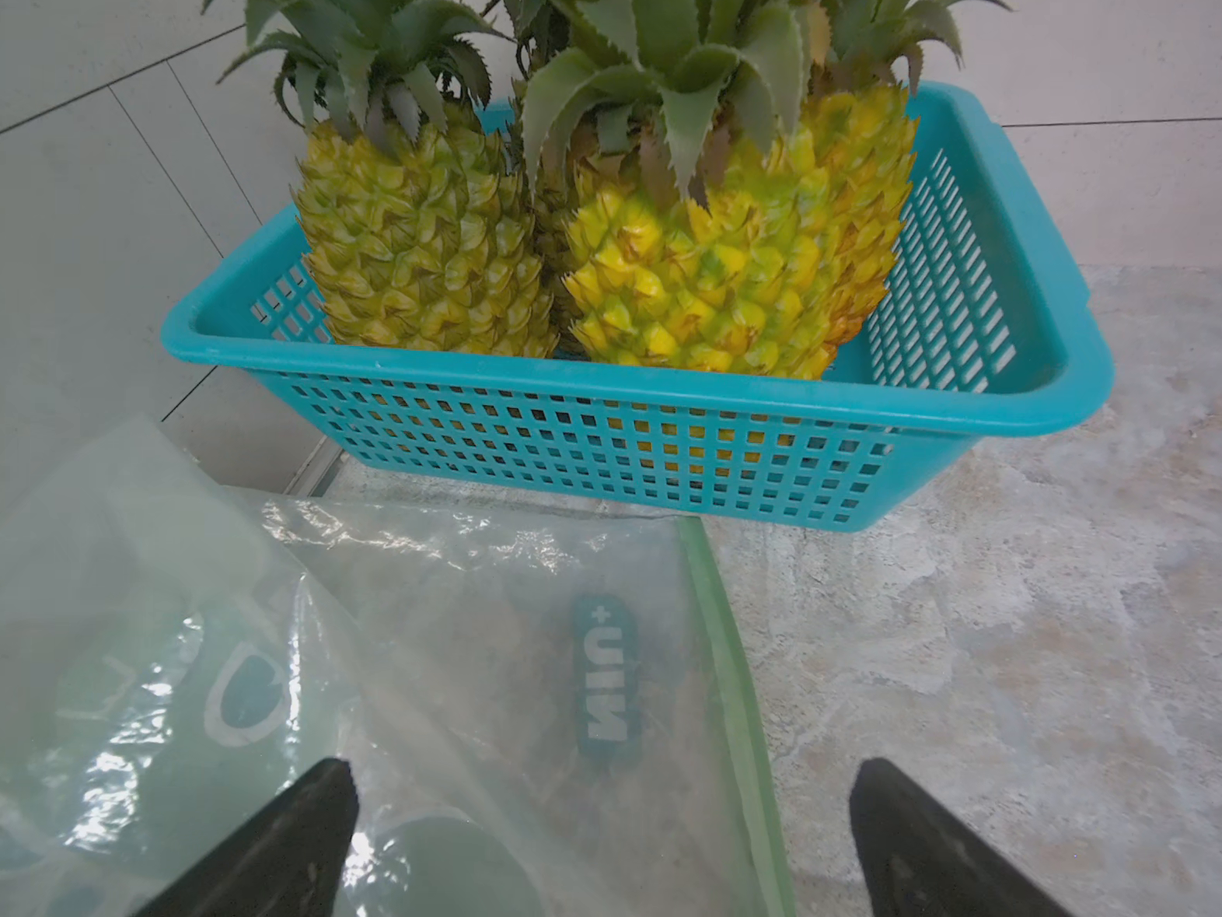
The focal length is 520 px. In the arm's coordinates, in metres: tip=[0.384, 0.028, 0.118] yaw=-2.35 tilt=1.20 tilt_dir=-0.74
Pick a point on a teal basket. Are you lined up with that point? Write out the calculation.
Teal basket: at (606, 386)
Where the gripper would land if it went straight down: (639, 862)
Gap right in the image: about 0.001 m
Gap up in the image: about 0.103 m
Image right, in the arm's axes = (cos(yaw), sin(yaw)) = (cos(-2.35), sin(-2.35)) = (-0.703, -0.711)
Image up, in the arm's axes = (-sin(yaw), cos(yaw)) = (0.711, -0.703)
Move = gap right * image right + gap up * image up = 0.001 * (-0.703, -0.711) + 0.103 * (0.711, -0.703) = (0.073, -0.073) m
Target = tip + move = (0.384, 0.028) + (0.073, -0.073) = (0.457, -0.045) m
Length of the move = sqrt(0.073^2 + (-0.073)^2) = 0.103 m
Lined up (within 0.02 m)? 0.103 >= 0.02, so no
